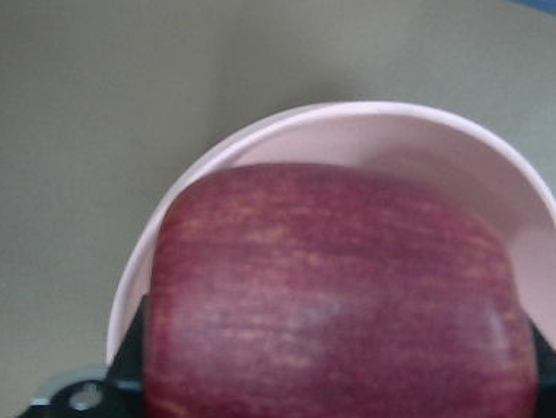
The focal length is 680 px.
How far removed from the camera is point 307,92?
20.6 cm

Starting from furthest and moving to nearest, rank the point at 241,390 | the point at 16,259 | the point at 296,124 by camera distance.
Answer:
the point at 16,259
the point at 296,124
the point at 241,390

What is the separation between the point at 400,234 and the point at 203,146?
99mm

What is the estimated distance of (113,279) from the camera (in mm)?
213

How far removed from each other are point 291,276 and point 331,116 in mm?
81

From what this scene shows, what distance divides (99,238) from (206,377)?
110mm

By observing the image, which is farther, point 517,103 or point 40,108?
point 517,103

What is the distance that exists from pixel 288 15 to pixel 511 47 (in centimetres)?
7.4

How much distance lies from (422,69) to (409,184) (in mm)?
90

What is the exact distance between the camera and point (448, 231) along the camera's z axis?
0.122m

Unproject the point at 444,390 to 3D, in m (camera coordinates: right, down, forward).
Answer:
(0.026, 0.028, 0.109)

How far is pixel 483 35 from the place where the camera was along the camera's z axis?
21.1cm

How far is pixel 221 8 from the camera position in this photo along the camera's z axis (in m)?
0.192

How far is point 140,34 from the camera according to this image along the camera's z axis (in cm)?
19.0

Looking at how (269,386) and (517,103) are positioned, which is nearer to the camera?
(269,386)

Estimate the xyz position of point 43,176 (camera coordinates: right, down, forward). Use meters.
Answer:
(-0.068, -0.010, 0.198)

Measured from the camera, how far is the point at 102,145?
0.198m

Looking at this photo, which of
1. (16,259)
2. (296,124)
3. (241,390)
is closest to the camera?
(241,390)

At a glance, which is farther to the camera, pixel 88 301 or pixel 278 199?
pixel 88 301

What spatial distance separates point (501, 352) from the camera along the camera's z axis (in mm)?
113

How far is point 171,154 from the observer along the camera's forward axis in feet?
0.667

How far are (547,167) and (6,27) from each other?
0.176 metres

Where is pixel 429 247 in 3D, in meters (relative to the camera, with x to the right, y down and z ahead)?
(0.026, 0.007, 0.118)
